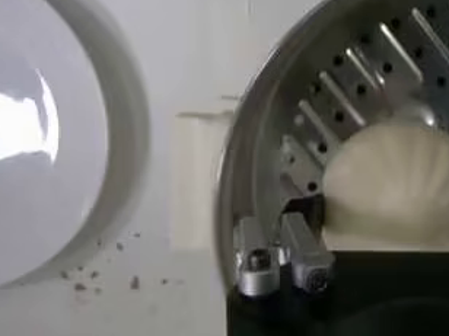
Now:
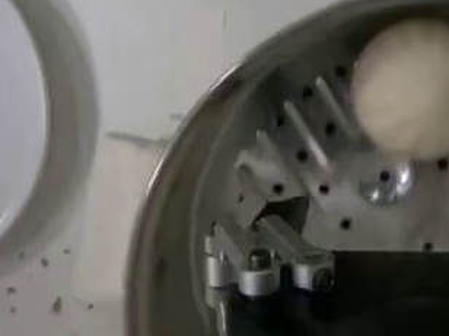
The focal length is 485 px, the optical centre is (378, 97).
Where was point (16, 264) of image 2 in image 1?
[96, 250]
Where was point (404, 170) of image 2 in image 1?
[429, 118]
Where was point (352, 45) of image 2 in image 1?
[371, 14]
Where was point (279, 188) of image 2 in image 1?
[323, 148]
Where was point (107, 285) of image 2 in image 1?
[196, 243]
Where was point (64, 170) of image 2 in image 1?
[126, 164]
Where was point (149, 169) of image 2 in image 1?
[216, 139]
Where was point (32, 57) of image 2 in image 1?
[86, 65]
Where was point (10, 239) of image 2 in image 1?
[88, 229]
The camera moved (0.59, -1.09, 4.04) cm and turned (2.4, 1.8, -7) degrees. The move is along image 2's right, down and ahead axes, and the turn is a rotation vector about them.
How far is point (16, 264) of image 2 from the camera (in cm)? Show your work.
Match in image 1: (96, 250)
Lens distortion: small
With the camera's turn undone = (96, 250) rotated by (-2.4, -1.8, 7) degrees = (53, 238)
Disparity in x = 53 − 16 = 37 px
Pixels from centre = 53 − 378 = -325 px
Depth = (focal length × move right − pixels from centre × move ahead) ÷ disparity = (485 × 0.59 − (-325) × 4.04) ÷ 37 = (286.15 − (-1313)) ÷ 37 = 1599.15 ÷ 37 = 43.2 cm
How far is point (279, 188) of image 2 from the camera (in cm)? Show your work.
Match in image 1: (323, 148)
Lens distortion: small
With the camera's turn undone = (323, 148) rotated by (-2.4, -1.8, 7) degrees = (300, 161)
Disparity in y = 161 − 188 = -27 px
Pixels from centre = 161 − 97 = 64 px
Depth = (focal length × move down − pixels from centre × move ahead) ÷ disparity = (485 × (-1.09) − 64 × 4.04) ÷ (-27) = (-528.65 − 258.56) ÷ (-27) = -787.21 ÷ (-27) = 29.2 cm
